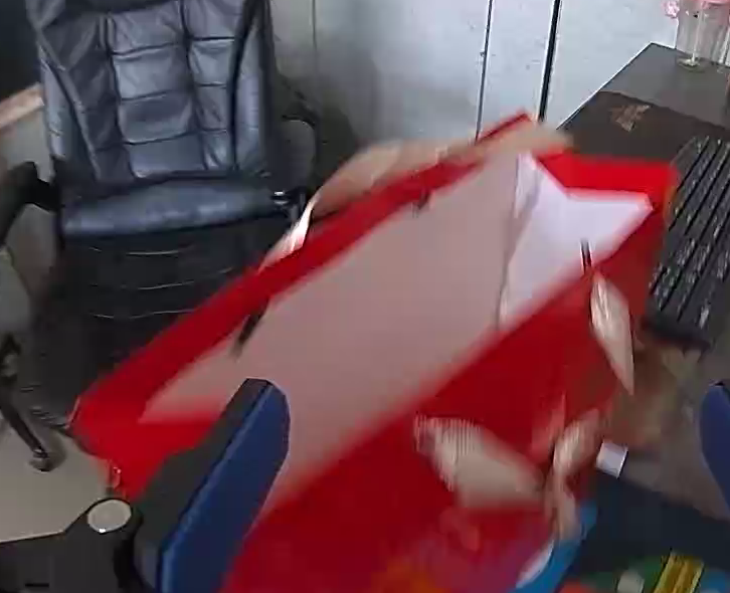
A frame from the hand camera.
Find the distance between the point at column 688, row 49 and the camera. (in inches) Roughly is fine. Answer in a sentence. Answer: The range from the camera to the point at column 688, row 49 is 42 inches.
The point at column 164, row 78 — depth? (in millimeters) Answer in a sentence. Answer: Relative to the camera, the point at column 164, row 78 sits at a depth of 1154 millimeters.
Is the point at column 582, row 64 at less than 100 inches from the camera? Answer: Yes.
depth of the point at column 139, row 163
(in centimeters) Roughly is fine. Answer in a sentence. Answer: The point at column 139, row 163 appears at a camera distance of 123 centimeters.
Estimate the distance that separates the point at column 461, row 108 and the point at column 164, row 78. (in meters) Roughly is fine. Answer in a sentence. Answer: The distance separating the point at column 461, row 108 and the point at column 164, row 78 is roughly 0.83 meters.
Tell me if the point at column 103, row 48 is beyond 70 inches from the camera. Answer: No.
